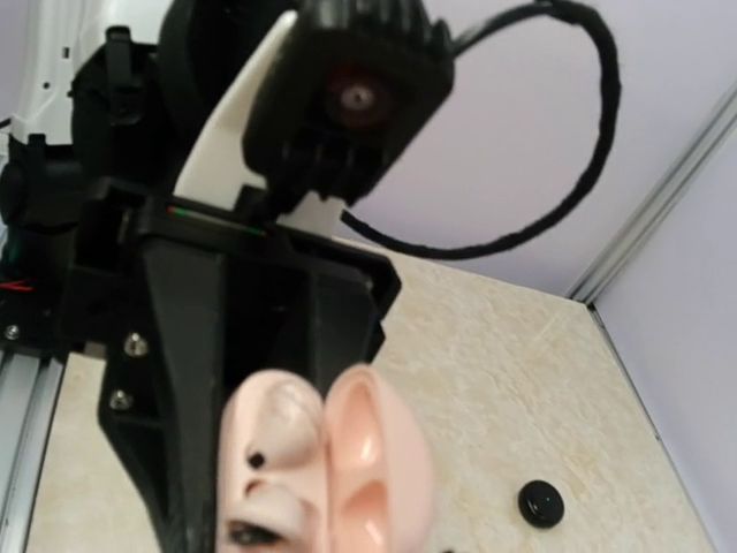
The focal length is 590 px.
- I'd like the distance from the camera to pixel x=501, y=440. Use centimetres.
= 59.5
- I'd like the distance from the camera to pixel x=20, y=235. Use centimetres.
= 43.9
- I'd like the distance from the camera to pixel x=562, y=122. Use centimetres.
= 73.8
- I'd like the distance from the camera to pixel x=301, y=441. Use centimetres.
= 10.9
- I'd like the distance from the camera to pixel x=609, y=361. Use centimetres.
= 80.9
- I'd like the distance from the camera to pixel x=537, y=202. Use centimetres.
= 82.2
